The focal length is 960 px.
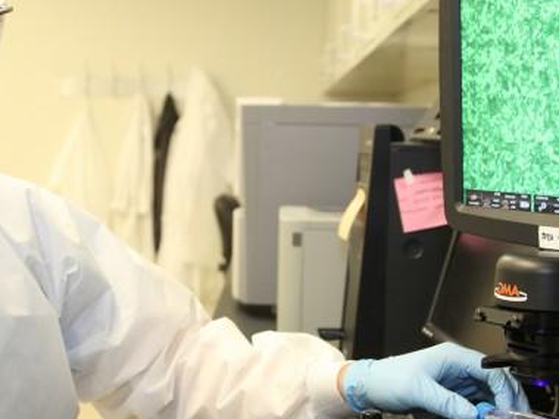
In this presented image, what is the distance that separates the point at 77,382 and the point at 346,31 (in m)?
2.08

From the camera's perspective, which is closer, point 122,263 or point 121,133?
point 122,263

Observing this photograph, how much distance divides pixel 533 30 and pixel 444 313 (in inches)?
21.7

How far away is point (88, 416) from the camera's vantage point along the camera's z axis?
3745 millimetres

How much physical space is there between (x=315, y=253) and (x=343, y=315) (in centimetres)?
25

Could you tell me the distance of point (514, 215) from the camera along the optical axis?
0.95m

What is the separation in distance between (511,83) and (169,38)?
11.2 ft

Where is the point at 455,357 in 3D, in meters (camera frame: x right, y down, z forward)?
(0.20, 0.17, 1.09)

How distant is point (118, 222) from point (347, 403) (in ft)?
10.1

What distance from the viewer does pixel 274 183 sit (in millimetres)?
2364

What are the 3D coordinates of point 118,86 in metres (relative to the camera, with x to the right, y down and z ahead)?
(-0.72, -0.55, 4.26)

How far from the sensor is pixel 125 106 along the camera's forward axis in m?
4.27

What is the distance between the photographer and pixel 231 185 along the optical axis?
4045 mm

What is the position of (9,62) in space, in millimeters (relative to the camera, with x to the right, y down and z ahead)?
(-1215, -663, 4260)

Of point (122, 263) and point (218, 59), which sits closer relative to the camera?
point (122, 263)

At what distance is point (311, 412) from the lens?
120cm

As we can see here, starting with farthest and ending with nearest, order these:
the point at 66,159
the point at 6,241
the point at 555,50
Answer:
the point at 66,159 → the point at 6,241 → the point at 555,50

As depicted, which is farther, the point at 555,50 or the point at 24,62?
the point at 24,62

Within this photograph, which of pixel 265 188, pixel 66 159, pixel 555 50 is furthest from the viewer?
pixel 66 159

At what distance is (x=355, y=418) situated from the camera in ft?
4.08

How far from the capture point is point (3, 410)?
1136 millimetres

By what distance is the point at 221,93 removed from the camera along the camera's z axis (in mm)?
4248

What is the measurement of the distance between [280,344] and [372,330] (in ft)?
0.87
